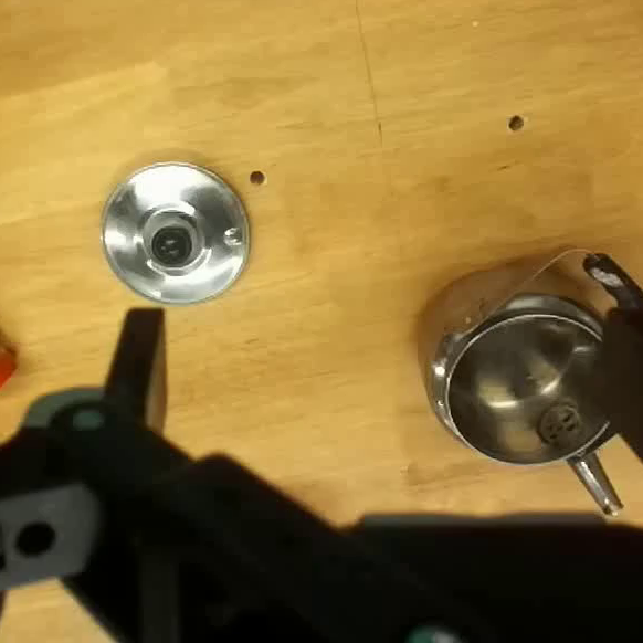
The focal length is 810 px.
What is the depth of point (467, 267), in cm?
51.9
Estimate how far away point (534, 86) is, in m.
0.479
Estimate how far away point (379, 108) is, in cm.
49.1
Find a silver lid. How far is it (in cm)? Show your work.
Location: (175, 213)
Edges: (102, 233), (249, 233)
Size in the image = 249 - 102 = 147 px
Real size ≈ 9.4 cm
Distance from the camera = focal length · real size / size in the image = 810 · 9.4 / 147 = 51.8 cm
